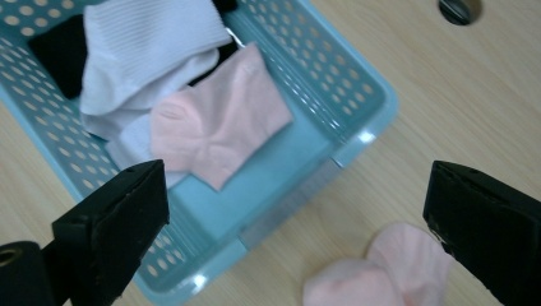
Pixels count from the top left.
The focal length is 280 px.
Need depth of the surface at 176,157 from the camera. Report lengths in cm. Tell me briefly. The depth is 24.1 centimetres.
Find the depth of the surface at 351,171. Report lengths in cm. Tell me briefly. Approximately 26.5 centimetres.
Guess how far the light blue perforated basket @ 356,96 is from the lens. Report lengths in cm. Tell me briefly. Looks like 22.3 centimetres.
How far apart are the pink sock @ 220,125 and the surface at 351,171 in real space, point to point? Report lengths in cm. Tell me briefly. My estimate is 13.0 centimetres.
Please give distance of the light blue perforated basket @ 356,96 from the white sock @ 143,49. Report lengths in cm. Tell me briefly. Somewhere around 18.5 centimetres.
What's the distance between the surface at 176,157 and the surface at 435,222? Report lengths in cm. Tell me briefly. Approximately 20.5 centimetres.
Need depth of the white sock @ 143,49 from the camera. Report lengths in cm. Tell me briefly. 23.9 centimetres or so.
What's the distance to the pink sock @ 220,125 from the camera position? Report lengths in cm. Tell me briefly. I'd estimate 24.2 centimetres.
